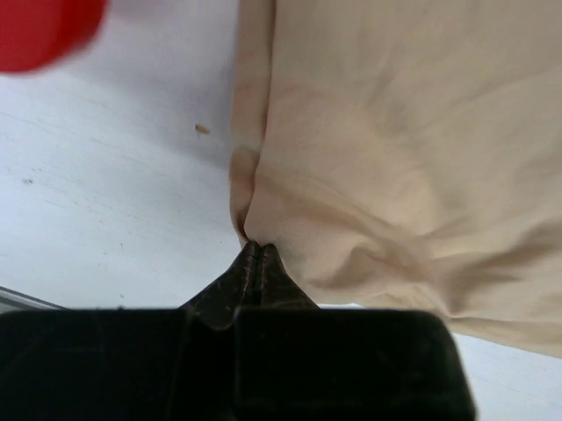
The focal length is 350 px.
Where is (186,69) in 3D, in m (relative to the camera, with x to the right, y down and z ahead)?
(-0.036, -0.059, 0.140)

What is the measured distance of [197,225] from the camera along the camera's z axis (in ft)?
0.645

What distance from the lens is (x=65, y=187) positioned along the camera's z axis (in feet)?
0.644

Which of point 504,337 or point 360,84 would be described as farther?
point 504,337

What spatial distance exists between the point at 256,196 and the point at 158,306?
0.468 feet

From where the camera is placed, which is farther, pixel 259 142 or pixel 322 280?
pixel 322 280

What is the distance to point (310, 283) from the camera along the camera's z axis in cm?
19.6

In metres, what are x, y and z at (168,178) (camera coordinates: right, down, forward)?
(-0.055, -0.018, 0.178)

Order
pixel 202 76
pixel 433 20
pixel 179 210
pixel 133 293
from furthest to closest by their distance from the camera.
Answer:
pixel 133 293 > pixel 179 210 > pixel 202 76 > pixel 433 20

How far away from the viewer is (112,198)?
195 millimetres

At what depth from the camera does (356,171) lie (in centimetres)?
15.8

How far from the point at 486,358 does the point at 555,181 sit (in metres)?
0.139

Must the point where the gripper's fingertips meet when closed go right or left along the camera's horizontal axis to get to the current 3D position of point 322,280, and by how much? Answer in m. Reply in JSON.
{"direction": "right", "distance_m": 0.032}

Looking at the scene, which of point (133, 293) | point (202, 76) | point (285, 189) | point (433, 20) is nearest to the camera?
point (433, 20)

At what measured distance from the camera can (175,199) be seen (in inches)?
7.36

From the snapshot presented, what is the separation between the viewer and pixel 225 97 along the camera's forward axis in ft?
0.474

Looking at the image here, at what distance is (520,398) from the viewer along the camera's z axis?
0.249m

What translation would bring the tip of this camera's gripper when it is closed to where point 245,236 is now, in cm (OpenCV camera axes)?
(-1.0, -0.5, 3.2)

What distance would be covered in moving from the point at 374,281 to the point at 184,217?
4.38 inches

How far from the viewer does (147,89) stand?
5.83 inches

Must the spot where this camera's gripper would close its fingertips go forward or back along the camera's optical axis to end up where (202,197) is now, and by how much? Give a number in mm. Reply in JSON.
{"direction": "forward", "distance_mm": 33}

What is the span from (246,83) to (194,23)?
1.13 inches

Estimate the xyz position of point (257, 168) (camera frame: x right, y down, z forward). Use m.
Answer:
(-0.008, -0.021, 0.164)

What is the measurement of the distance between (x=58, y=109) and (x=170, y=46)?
7.0 cm

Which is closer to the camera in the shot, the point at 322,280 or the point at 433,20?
the point at 433,20

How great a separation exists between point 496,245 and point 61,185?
0.236m

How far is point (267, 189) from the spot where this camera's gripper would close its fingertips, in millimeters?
33
